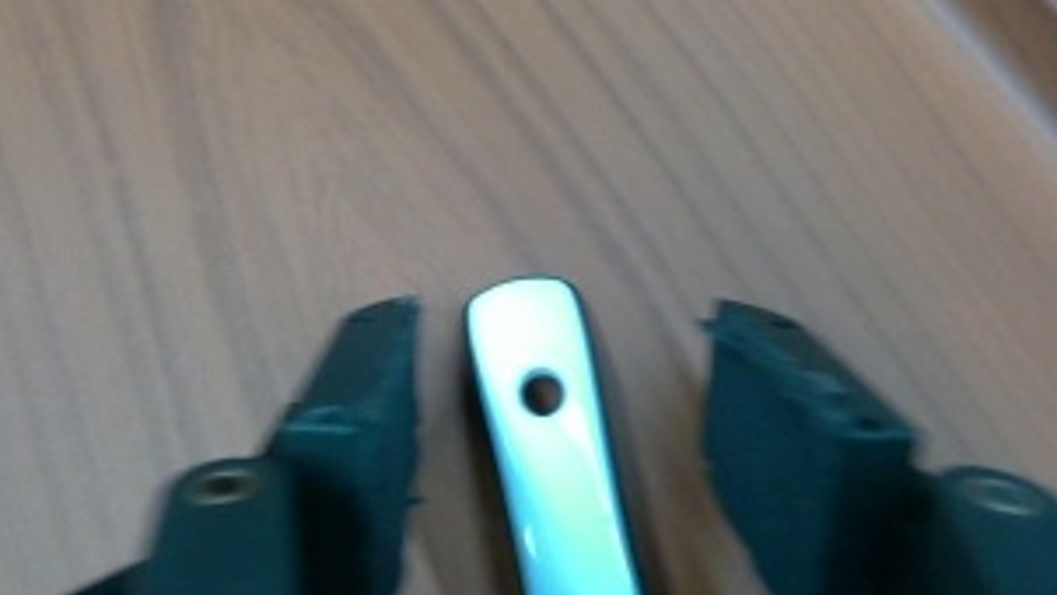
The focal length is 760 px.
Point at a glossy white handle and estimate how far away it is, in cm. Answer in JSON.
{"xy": [561, 495], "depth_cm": 9.8}
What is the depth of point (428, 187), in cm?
12.5
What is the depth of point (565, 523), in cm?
9.6
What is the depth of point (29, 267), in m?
0.122
